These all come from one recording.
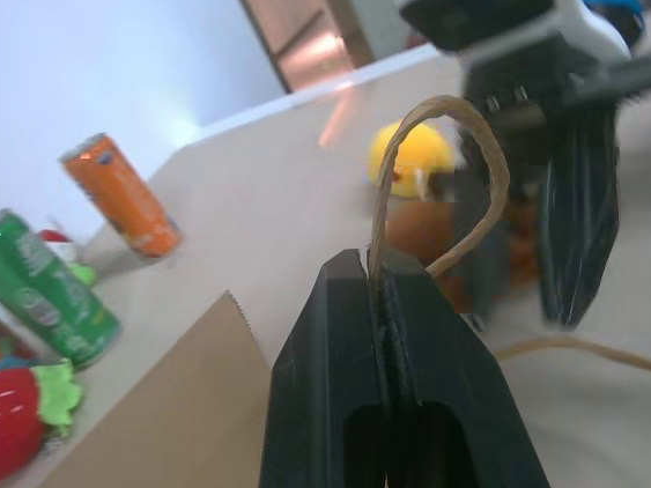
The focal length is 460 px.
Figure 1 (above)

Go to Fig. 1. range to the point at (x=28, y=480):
0.31 metres.
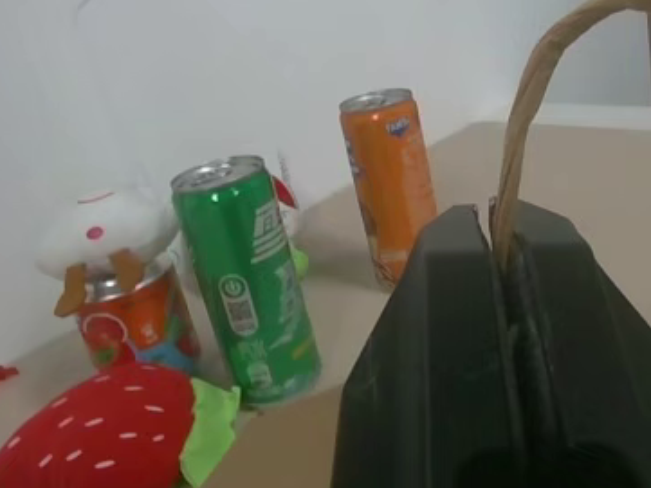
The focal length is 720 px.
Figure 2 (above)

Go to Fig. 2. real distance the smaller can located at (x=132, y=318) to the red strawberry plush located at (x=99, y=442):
0.09 metres.
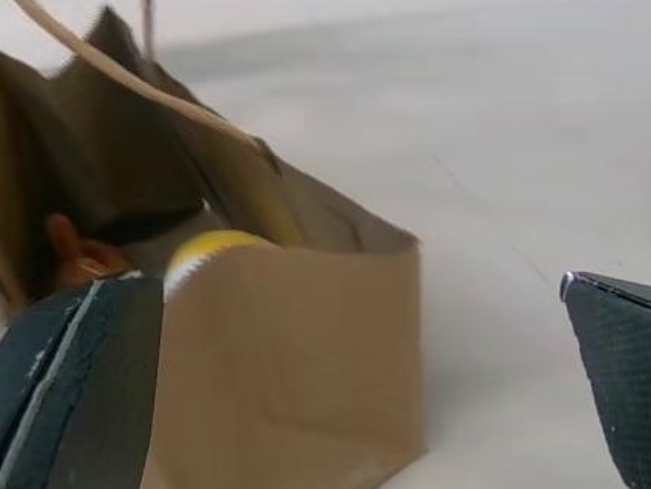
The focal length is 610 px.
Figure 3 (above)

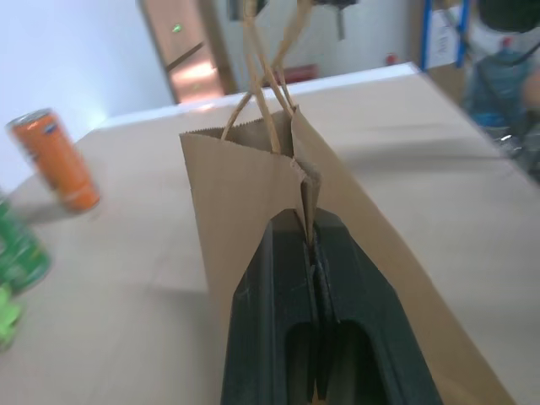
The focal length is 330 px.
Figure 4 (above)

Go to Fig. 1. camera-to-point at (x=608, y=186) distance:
0.15 metres.
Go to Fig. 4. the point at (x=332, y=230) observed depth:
0.08 metres.
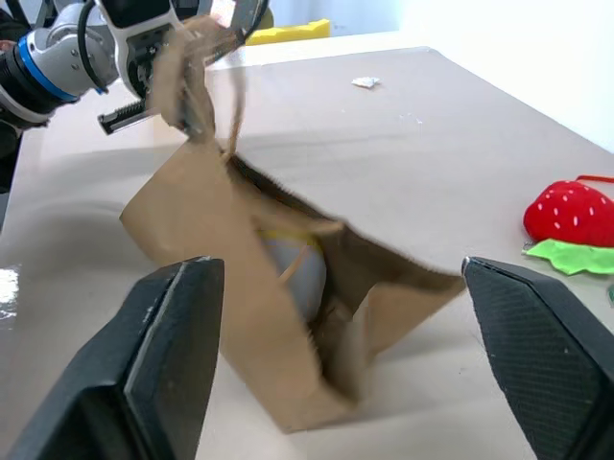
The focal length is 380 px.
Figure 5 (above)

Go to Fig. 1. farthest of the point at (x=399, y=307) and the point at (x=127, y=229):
The point at (x=127, y=229).
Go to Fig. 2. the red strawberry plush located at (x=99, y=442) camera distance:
0.37 metres.
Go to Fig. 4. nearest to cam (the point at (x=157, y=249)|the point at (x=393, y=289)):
The point at (x=393, y=289).
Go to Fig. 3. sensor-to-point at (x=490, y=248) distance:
0.34 metres.
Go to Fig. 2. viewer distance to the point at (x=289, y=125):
0.70 metres.
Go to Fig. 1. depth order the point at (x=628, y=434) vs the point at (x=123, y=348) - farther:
The point at (x=123, y=348).
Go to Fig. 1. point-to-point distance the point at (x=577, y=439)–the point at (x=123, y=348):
0.35 metres.
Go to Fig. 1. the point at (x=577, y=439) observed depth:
0.18 metres.
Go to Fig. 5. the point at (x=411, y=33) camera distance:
0.86 metres.
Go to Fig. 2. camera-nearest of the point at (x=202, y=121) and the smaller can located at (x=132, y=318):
The smaller can located at (x=132, y=318).
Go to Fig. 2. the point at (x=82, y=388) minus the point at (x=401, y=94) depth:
-0.11 metres.
